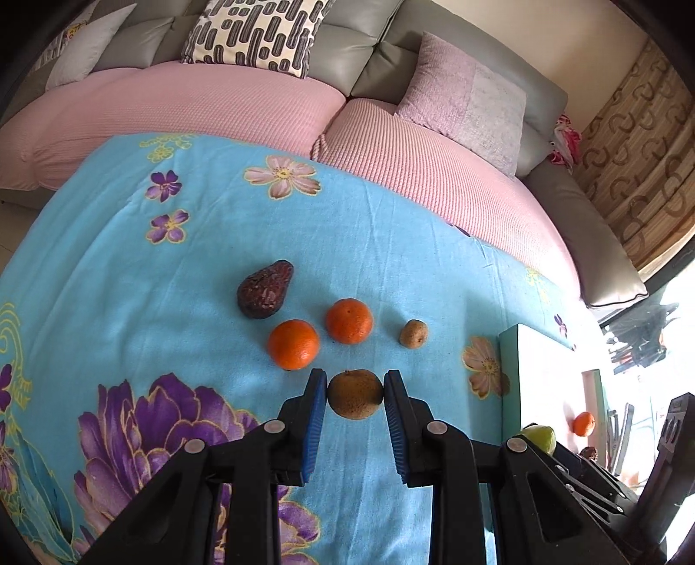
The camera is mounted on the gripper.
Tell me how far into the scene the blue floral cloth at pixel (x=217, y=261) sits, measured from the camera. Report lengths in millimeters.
Its depth is about 199 mm.
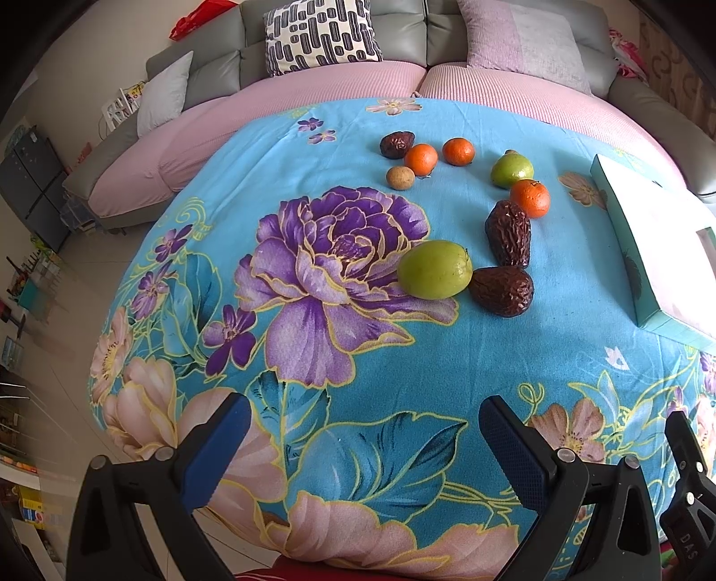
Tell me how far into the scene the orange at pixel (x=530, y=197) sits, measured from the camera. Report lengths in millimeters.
Its depth is about 190 mm.
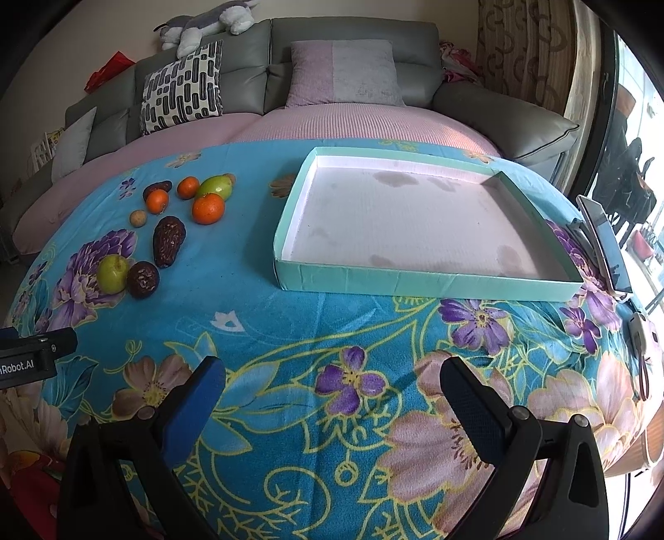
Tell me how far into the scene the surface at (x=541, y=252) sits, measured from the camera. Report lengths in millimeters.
Its depth is about 225 mm.
